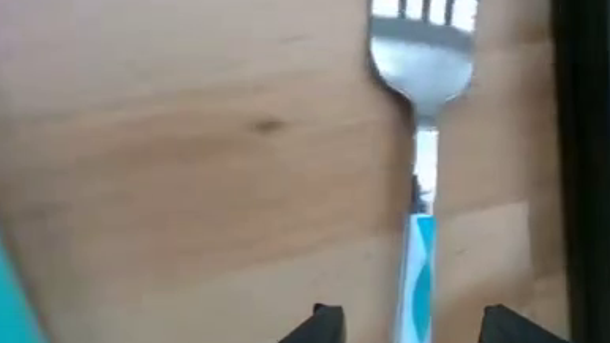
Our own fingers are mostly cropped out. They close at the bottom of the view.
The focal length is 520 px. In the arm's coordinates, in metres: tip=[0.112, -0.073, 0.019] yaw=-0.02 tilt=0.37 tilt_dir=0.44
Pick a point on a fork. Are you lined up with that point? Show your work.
Fork: at (411, 278)
Where the gripper would land: (373, 290)
Error right in the image ~ 0.010 m
Error up in the image ~ 0.003 m
Image right, in the arm's axes = (cos(yaw), sin(yaw)) = (cos(-0.02), sin(-0.02)) = (1.000, -0.020)
Image up, in the arm's axes = (-sin(yaw), cos(yaw)) = (0.020, 1.000)
Move = error right * image right + error up * image up = 0.010 * (1.000, -0.020) + 0.003 * (0.020, 1.000) = (0.010, 0.003) m
Target = tip + move = (0.112, -0.073) + (0.010, 0.003) = (0.122, -0.070) m
Distance to move = sqrt(0.010**2 + 0.003**2) = 0.010 m
Lined up (within 0.02 m)? 0.010 < 0.02, so yes
